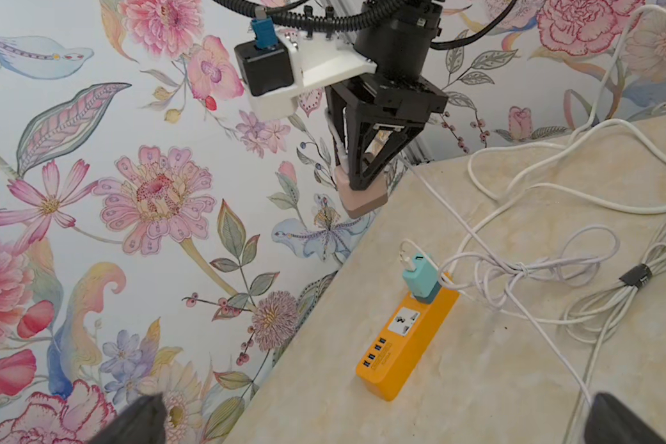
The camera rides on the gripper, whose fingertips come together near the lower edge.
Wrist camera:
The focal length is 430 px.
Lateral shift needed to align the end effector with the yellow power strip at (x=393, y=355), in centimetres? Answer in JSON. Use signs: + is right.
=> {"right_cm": 1.9}
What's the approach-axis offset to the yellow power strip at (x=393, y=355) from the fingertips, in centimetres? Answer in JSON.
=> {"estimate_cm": 29.2}
